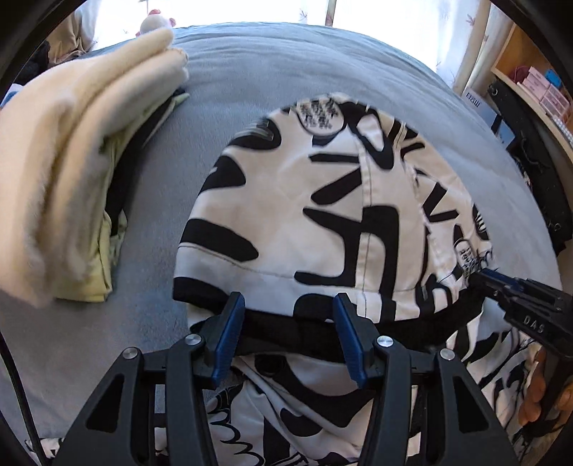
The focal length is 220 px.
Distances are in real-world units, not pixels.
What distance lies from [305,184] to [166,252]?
0.103m

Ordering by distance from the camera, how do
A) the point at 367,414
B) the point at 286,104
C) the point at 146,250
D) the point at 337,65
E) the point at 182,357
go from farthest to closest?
1. the point at 337,65
2. the point at 286,104
3. the point at 146,250
4. the point at 367,414
5. the point at 182,357

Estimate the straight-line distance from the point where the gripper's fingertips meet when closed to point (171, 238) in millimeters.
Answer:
83

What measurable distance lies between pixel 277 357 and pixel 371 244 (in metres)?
0.092

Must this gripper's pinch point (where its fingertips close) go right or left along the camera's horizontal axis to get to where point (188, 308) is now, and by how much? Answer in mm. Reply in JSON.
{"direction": "left", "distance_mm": 51}

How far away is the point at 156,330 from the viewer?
111 millimetres

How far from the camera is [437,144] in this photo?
0.241m

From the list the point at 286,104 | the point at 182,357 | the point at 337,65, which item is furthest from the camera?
the point at 337,65

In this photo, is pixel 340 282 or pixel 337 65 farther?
pixel 337 65

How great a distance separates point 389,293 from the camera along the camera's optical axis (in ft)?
0.431

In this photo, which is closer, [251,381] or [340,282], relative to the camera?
[251,381]

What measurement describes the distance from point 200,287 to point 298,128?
5.47 inches

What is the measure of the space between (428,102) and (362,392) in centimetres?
50.5

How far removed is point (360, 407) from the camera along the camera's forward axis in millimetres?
95

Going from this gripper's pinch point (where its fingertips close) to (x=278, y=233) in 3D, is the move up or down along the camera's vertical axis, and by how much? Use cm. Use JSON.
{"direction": "up", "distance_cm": 4.1}

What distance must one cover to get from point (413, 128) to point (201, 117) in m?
0.272

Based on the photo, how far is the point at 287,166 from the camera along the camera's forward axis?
14.9cm

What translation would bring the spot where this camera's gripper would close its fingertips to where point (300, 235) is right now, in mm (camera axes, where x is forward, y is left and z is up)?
(3, -10, 40)

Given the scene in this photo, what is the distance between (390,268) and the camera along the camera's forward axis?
137mm

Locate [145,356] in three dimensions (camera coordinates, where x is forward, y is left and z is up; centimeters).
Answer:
(6.3, 5.3, -4.3)

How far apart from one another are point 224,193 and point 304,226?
5.3 centimetres

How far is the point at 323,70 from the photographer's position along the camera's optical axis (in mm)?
273

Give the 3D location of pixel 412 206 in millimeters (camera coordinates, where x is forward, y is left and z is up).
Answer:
(157, -103, 30)

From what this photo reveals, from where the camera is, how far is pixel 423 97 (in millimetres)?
324

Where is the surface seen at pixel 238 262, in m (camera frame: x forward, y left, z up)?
(0.119, 0.026, -0.011)

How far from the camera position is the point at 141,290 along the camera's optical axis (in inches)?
4.60
